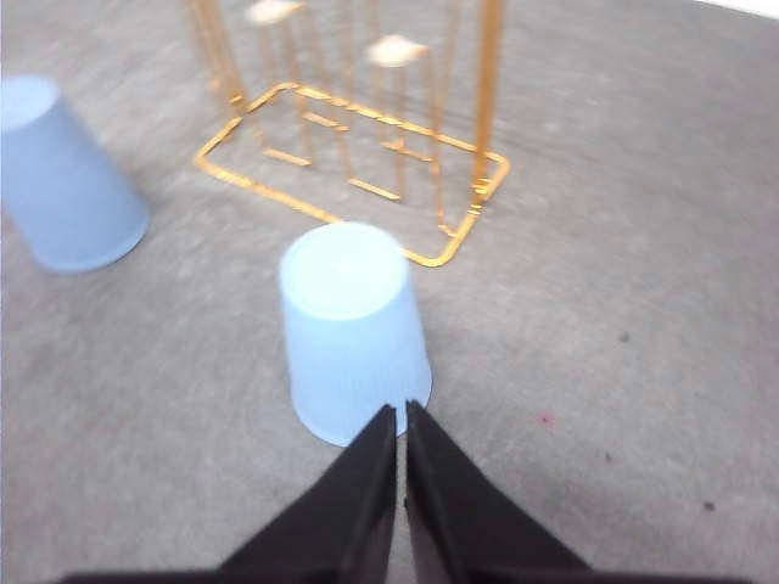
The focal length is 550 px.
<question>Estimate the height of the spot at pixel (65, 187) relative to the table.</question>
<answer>It's 62mm up.</answer>
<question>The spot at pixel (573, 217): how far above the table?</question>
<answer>It's 0mm up.</answer>
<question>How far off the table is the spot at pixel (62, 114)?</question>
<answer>It's 98mm up.</answer>
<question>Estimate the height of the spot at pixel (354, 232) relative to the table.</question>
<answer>Its height is 113mm.</answer>
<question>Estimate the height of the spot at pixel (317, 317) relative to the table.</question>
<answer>Its height is 105mm.</answer>
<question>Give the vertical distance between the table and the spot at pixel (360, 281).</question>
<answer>Its height is 109mm.</answer>
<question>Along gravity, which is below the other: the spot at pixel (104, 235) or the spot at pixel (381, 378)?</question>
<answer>It's the spot at pixel (104, 235).</answer>
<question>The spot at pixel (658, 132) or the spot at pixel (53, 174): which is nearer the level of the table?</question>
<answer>The spot at pixel (658, 132) is lower.</answer>
